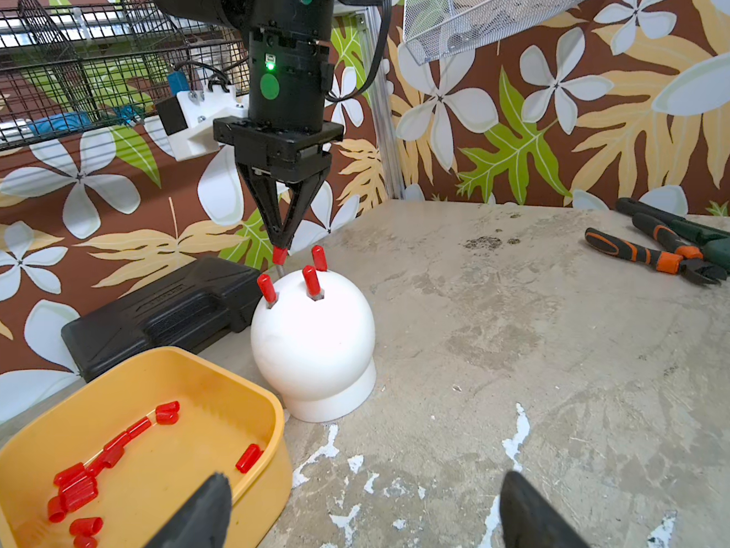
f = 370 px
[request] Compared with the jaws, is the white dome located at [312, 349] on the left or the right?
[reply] Left.
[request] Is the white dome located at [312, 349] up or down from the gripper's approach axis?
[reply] Down.
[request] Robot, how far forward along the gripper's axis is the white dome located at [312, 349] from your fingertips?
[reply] Around 0.186 meters.
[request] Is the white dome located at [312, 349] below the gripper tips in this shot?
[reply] No.
